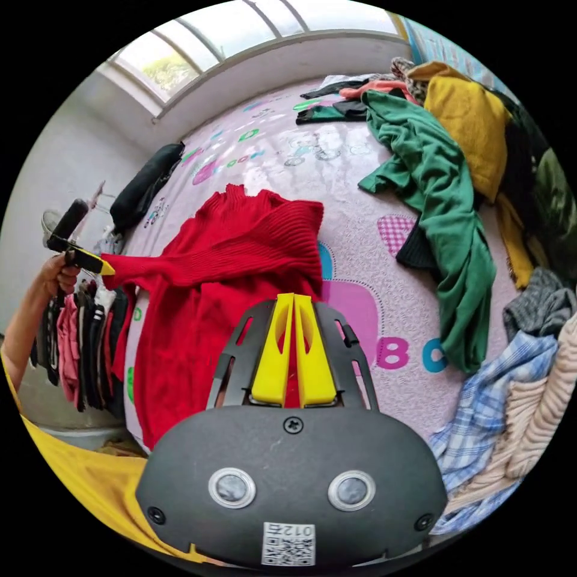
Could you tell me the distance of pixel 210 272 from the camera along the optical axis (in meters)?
0.24

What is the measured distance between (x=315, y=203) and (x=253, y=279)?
0.419 feet

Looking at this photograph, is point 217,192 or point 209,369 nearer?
point 209,369

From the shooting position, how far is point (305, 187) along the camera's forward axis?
9.95 inches

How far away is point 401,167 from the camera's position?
186 mm

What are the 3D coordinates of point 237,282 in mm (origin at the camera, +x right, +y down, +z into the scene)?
(-73, -15, 229)

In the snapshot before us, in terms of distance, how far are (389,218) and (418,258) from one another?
0.07 metres

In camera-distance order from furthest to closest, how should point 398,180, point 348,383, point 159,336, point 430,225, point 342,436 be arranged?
point 159,336 → point 398,180 → point 430,225 → point 348,383 → point 342,436

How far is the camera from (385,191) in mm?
203

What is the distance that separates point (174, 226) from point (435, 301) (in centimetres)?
56.3

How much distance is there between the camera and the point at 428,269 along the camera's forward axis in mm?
146

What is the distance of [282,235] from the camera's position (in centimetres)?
19.3

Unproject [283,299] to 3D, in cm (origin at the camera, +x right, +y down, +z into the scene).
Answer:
(-0.4, 0.4, 11.0)

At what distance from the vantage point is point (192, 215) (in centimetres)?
35.0

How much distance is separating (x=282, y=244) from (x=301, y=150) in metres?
0.27

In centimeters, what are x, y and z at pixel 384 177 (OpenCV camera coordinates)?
(13.5, -16.6, 18.4)

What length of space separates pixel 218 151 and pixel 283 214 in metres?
0.56

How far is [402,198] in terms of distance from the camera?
185 mm

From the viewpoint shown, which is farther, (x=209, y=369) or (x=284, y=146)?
(x=284, y=146)

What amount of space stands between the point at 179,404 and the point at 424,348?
14.28 inches

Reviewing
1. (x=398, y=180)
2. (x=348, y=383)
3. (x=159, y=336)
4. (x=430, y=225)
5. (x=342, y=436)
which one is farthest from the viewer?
(x=159, y=336)

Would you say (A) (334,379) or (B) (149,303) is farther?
(B) (149,303)

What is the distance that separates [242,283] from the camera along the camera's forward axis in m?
0.23
